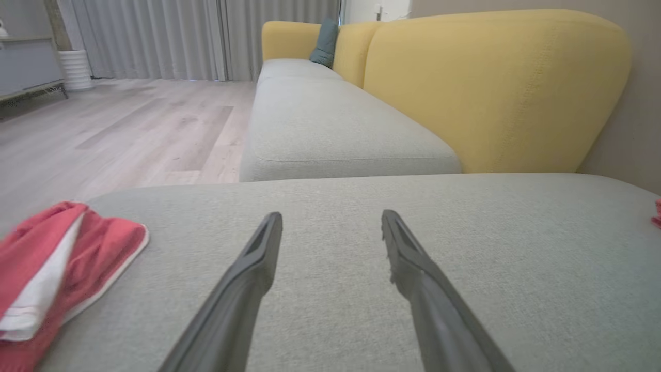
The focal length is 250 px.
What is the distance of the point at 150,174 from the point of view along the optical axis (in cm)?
112.2

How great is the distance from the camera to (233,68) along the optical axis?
3266mm

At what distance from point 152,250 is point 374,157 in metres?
0.471

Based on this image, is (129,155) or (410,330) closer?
(410,330)

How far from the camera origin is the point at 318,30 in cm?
236.3

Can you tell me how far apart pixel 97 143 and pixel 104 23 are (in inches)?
100.06

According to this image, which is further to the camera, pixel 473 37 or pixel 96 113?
pixel 96 113

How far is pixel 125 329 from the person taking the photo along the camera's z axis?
0.607ft

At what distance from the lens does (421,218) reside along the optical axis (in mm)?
318

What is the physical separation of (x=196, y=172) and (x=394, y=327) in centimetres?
120.6

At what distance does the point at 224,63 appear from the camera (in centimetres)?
318.4

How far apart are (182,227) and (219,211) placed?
0.047 meters

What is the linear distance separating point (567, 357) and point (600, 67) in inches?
26.08

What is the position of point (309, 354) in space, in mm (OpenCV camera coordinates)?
(-15, 112, 178)

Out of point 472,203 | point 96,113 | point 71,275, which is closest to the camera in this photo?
point 71,275

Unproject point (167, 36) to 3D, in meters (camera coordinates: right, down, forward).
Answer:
(-1.954, -1.920, 2.923)

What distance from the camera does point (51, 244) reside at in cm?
18.9

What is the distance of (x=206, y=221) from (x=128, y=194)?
164 mm

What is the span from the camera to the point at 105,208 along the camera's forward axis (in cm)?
32.2

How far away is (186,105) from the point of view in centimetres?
215.6

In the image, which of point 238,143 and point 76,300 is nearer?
point 76,300

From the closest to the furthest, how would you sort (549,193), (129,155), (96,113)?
(549,193) → (129,155) → (96,113)

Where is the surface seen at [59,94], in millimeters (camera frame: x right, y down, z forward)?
(-2569, -976, 2238)
